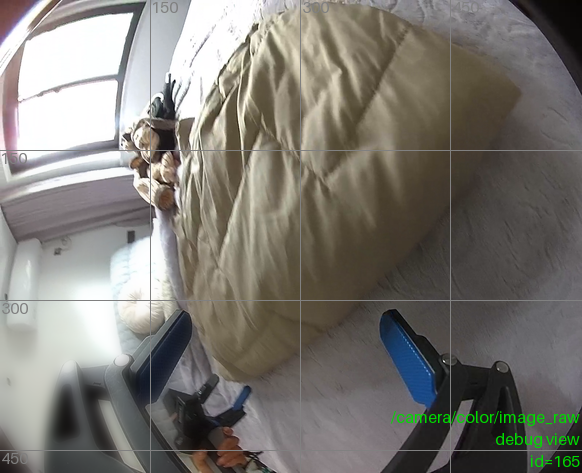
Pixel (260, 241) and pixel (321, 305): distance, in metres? 0.046 m
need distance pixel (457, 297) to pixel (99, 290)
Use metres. 2.115 m
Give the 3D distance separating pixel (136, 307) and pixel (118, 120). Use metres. 1.466 m
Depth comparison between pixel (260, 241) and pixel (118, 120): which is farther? pixel (118, 120)
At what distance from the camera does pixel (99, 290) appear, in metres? 1.371 m
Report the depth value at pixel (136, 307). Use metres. 1.114 m
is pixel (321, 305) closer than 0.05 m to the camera nope
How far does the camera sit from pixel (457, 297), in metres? 0.087 m
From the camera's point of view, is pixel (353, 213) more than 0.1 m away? nope
